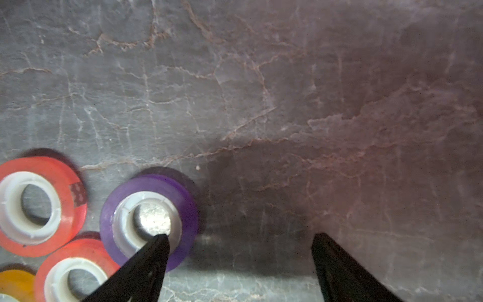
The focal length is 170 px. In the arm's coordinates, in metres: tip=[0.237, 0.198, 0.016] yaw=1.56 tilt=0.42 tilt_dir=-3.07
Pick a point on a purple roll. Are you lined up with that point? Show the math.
Purple roll: pixel (151, 187)
Going straight down, the gripper lands at: (239, 235)
Offset right in the image ≈ -0.051 m
Offset up in the image ≈ 0.028 m
Image right, in the arm's axes = (cos(yaw), sin(yaw)) = (cos(1.56), sin(1.56)) = (0.011, 1.000)
Image up, in the arm's axes = (-sin(yaw), cos(yaw)) = (-1.000, 0.011)
Move = offset right · image right + offset up · image up = -0.051 · (0.011, 1.000) + 0.028 · (-1.000, 0.011) = (-0.029, -0.051) m
Target = tip + move = (0.237, 0.198) + (-0.029, -0.051) = (0.208, 0.147) m
Length of the move = √((-0.029)² + (-0.051)²) = 0.059 m
Lined up (within 0.02 m)? 0.059 ≥ 0.02, so no
